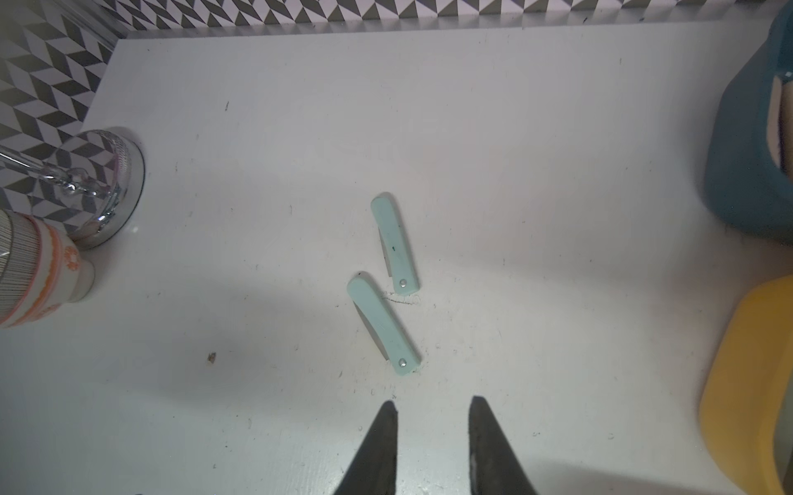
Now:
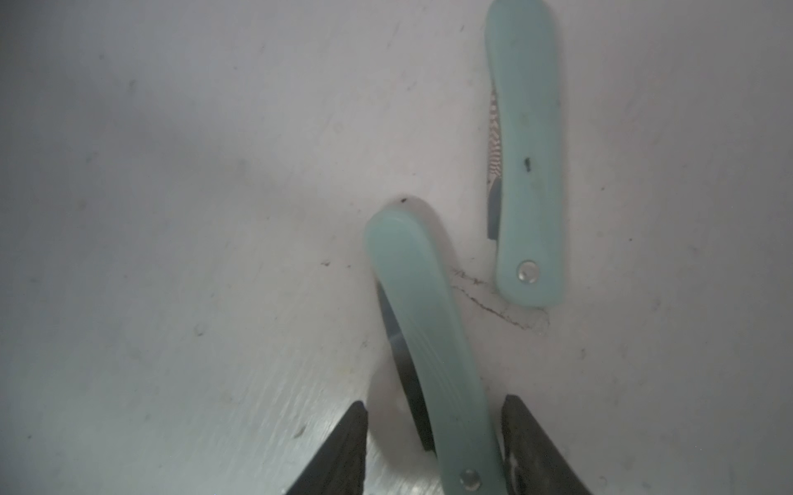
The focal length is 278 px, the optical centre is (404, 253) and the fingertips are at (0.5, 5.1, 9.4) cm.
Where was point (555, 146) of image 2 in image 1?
[402, 239]
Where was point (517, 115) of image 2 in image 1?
[386, 234]
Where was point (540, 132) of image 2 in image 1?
[395, 236]
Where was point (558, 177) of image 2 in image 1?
[405, 248]
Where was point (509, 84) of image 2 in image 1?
[381, 225]
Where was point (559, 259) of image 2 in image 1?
[412, 275]
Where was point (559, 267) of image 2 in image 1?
[412, 278]
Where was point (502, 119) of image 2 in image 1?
[382, 237]
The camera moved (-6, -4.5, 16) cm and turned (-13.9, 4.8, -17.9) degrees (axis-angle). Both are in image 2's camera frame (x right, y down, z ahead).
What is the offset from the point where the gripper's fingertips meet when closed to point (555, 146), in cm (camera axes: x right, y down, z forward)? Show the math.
In image 1: (402, 239)
Lens distortion: small
Corrected for the turn = (402, 239) rotated by (13.9, -4.8, 17.9) degrees = (394, 166)
Shift in x = 394 − 555 = -161 px
Pixels from centre = 394 − 404 = -10 px
Depth = (focal length × move right − pixels from centre × move ahead) ÷ shift = (278 × (-6) − (-10) × 16) ÷ (-161) = (-1668 − (-160)) ÷ (-161) = -1508 ÷ (-161) = 9.4 cm
Right of the camera ≈ 5.1 cm
Down from the camera ≈ -3.4 cm
From the fingertips = (right, down, depth) − fingertips = (5.1, -3.4, 9.4) − (0.5, 5.1, 9.4) = (4.6, -8.5, 0.0) cm
Between the fingers? no
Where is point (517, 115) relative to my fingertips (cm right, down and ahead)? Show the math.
In image 1: (386, 234)
Lens distortion: small
Corrected for the turn = (386, 234) rotated by (13.9, -4.8, 17.9) degrees = (379, 156)
Shift in x = 379 − 517 = -138 px
Pixels from centre = 379 − 404 = -25 px
Depth = (focal length × move right − pixels from centre × move ahead) ÷ shift = (278 × (-6) − (-25) × 16) ÷ (-138) = (-1668 − (-400)) ÷ (-138) = -1268 ÷ (-138) = 9.2 cm
Right of the camera ≈ 3.7 cm
Down from the camera ≈ -4.3 cm
From the fingertips = (right, down, depth) − fingertips = (3.7, -4.3, 9.2) − (0.5, 5.1, 9.4) = (3.2, -9.4, -0.2) cm
Between the fingers? no
